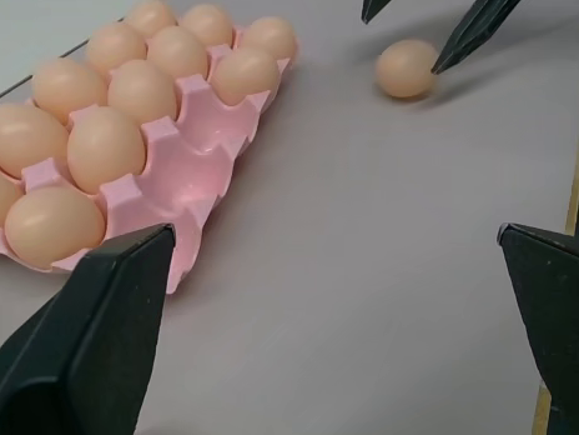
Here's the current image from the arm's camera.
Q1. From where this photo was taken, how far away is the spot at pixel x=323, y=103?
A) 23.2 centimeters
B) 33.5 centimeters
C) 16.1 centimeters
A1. B

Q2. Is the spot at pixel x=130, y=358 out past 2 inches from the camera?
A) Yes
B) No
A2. A

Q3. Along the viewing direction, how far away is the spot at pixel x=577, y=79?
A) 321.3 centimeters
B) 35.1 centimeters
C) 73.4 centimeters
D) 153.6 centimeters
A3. B

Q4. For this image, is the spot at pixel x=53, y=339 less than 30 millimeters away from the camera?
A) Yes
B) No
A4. B

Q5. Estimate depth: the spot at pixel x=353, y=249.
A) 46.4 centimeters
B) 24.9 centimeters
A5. B

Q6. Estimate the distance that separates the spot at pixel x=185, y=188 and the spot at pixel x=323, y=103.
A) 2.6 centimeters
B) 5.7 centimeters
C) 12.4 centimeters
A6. C

